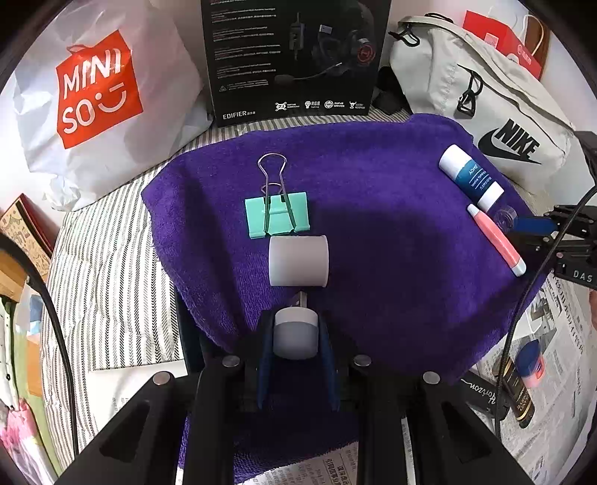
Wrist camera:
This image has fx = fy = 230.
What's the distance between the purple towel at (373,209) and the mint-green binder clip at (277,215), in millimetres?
77 mm.

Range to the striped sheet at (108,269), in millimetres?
146 mm.

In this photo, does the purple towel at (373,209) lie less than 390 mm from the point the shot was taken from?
Yes.

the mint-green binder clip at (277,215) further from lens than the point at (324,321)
Yes.

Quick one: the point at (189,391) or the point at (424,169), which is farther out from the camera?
The point at (424,169).

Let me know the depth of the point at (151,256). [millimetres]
153 mm.

